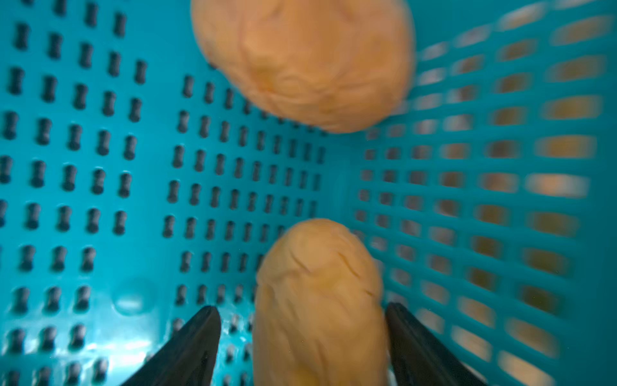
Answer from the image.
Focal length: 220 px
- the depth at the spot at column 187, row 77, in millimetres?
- It's 98 mm away.
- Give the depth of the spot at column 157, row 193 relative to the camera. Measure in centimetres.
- The depth is 9.6 cm.
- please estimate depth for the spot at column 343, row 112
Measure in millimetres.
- It's about 86 mm away.
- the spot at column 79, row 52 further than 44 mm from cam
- yes
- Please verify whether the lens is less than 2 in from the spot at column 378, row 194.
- no
